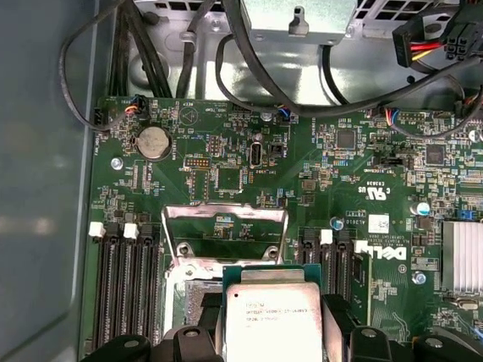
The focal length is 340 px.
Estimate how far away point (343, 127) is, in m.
0.22
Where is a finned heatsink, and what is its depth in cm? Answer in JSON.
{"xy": [480, 249], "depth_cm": 20.2}
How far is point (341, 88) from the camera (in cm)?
23.2
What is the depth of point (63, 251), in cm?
19.1
